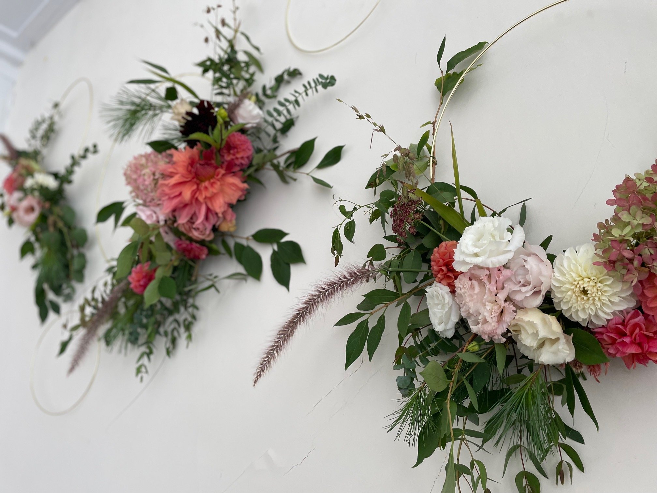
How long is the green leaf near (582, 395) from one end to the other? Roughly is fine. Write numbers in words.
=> seven centimetres
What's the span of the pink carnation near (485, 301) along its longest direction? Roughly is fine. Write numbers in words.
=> seven centimetres
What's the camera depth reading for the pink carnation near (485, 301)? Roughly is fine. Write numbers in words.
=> sixty-four centimetres
